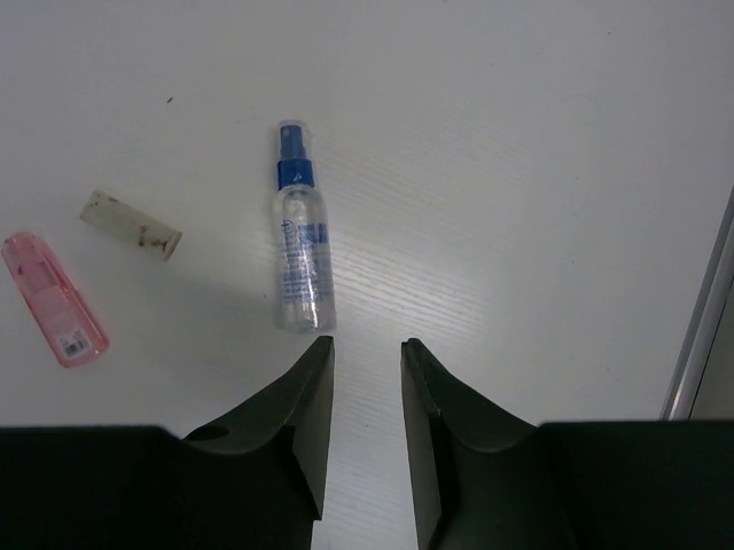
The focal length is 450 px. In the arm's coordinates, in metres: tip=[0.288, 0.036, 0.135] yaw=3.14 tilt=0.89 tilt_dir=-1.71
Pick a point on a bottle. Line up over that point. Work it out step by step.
Bottle: at (306, 285)
Where the gripper would land: (334, 320)
Gap right in the image ≈ -0.017 m
Gap up in the image ≈ 0.021 m
Image right, in the arm's axes = (cos(yaw), sin(yaw)) = (cos(3.14), sin(3.14)) = (-1.000, 0.002)
Image up, in the arm's axes = (-sin(yaw), cos(yaw)) = (-0.002, -1.000)
Move = gap right × image right + gap up × image up = -0.017 × (-1.000, 0.002) + 0.021 × (-0.002, -1.000) = (0.017, -0.021) m
Target = tip + move = (0.288, 0.036) + (0.017, -0.021) = (0.305, 0.015) m
Length of the move = √(0.017² + (-0.021)²) = 0.027 m
Lined up already (within 0.02 m)? 0.027 ≥ 0.02, so no
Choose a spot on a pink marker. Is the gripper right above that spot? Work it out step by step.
Pink marker: at (77, 340)
Where the gripper would land: (334, 320)
Gap right in the image ≈ -0.151 m
Gap up in the image ≈ -0.010 m
Image right, in the arm's axes = (cos(yaw), sin(yaw)) = (cos(3.14), sin(3.14)) = (-1.000, 0.002)
Image up, in the arm's axes = (-sin(yaw), cos(yaw)) = (-0.002, -1.000)
Move = gap right × image right + gap up × image up = -0.151 × (-1.000, 0.002) + (-0.010) × (-0.002, -1.000) = (0.151, 0.010) m
Target = tip + move = (0.288, 0.036) + (0.151, 0.010) = (0.439, 0.046) m
Length of the move = √(0.151² + 0.010²) = 0.151 m
Lined up (within 0.02 m)? 0.151 ≥ 0.02, so no
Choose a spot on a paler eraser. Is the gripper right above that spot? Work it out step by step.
Paler eraser: at (106, 212)
Where the gripper would land: (334, 320)
Gap right in the image ≈ -0.137 m
Gap up in the image ≈ 0.067 m
Image right, in the arm's axes = (cos(yaw), sin(yaw)) = (cos(3.14), sin(3.14)) = (-1.000, 0.002)
Image up, in the arm's axes = (-sin(yaw), cos(yaw)) = (-0.002, -1.000)
Move = gap right × image right + gap up × image up = -0.137 × (-1.000, 0.002) + 0.067 × (-0.002, -1.000) = (0.137, -0.067) m
Target = tip + move = (0.288, 0.036) + (0.137, -0.067) = (0.425, -0.031) m
Length of the move = √(0.137² + (-0.067)²) = 0.153 m
Lined up (within 0.02 m)? 0.153 ≥ 0.02, so no
